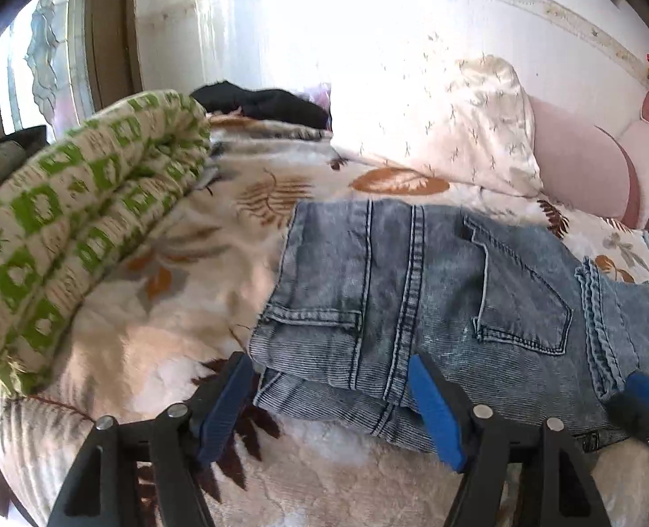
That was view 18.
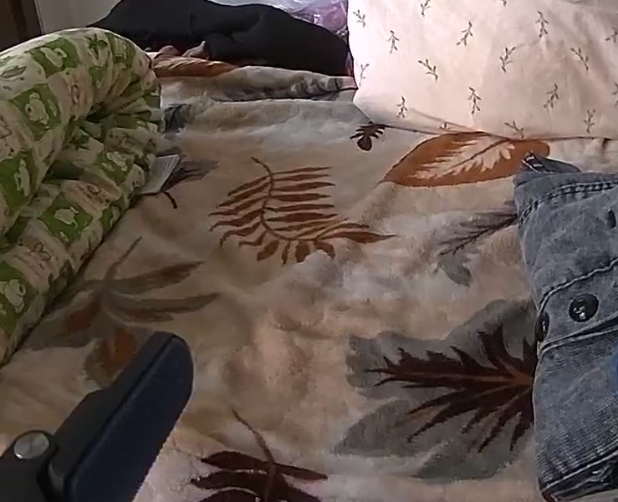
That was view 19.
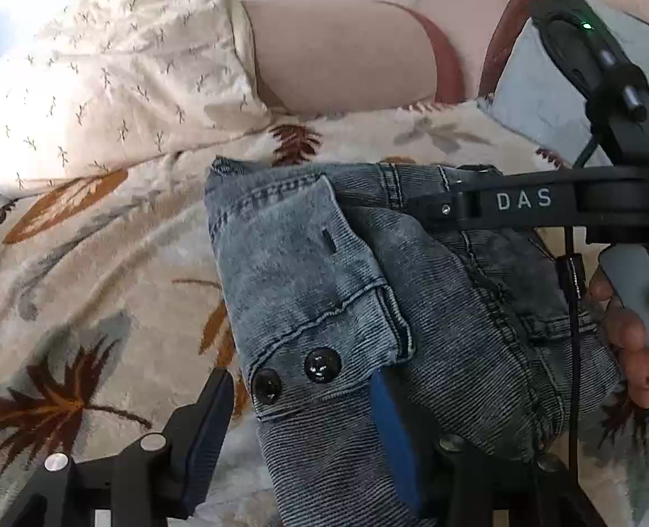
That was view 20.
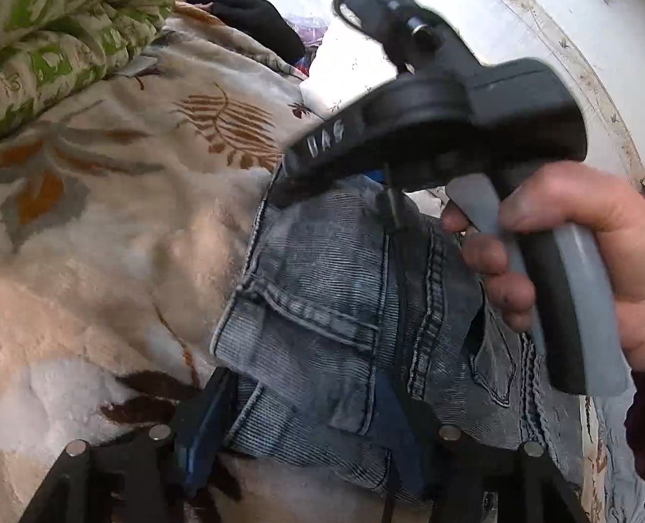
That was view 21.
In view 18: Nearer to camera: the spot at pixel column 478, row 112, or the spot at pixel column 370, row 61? The spot at pixel column 478, row 112
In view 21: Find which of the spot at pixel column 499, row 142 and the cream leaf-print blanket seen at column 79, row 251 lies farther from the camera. The cream leaf-print blanket seen at column 79, row 251
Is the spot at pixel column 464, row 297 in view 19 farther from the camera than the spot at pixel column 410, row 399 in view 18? Yes
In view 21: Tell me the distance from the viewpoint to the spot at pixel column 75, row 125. 0.145 meters
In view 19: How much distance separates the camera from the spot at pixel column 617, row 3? 0.419 meters
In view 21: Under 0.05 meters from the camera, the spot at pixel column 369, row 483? No
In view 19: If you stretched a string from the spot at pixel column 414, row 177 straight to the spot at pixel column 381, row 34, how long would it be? 0.175 meters
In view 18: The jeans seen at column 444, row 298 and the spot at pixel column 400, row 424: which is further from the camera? The jeans seen at column 444, row 298
